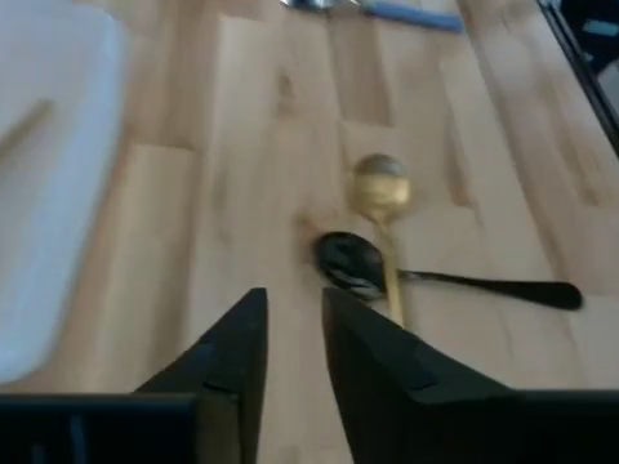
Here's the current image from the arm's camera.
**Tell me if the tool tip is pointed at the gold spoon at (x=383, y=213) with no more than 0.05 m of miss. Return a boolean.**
false

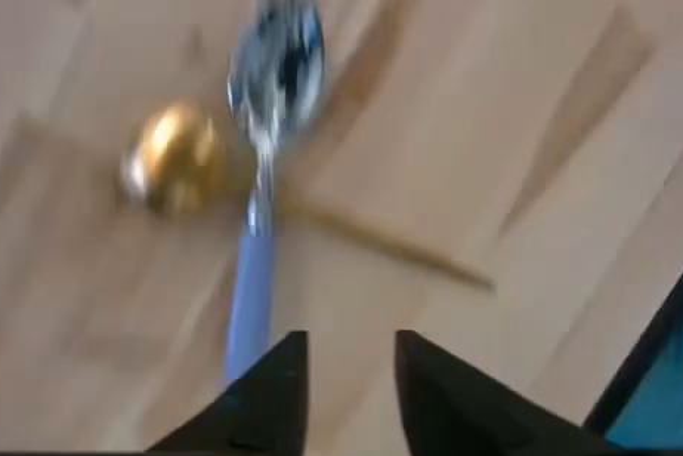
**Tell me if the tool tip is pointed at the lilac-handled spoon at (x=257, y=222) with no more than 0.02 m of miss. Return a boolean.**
false

